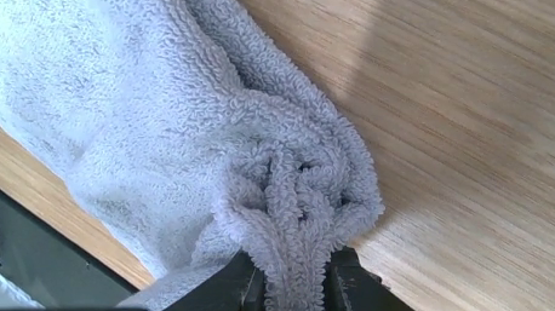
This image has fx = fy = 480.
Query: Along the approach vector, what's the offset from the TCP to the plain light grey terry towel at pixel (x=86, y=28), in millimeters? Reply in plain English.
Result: Close to 45 mm.
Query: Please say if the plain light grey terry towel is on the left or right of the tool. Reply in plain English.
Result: My answer: left.
